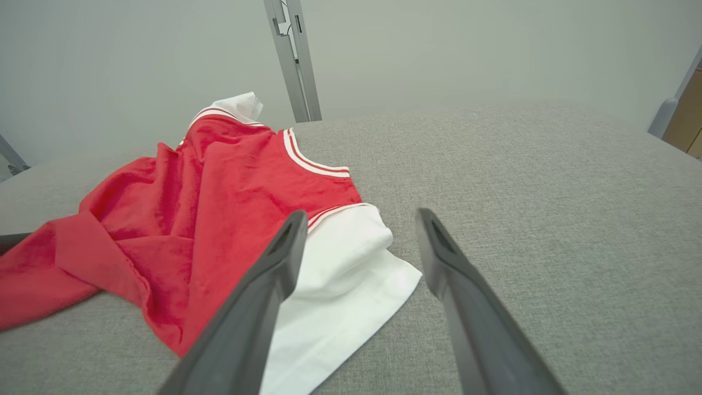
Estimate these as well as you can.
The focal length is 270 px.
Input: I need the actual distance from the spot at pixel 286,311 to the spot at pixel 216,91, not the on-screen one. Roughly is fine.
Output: Measured in 3D, the distance from the spot at pixel 286,311 to the spot at pixel 216,91 is 71 centimeters.
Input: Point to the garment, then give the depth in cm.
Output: 219,181, 25 centimeters
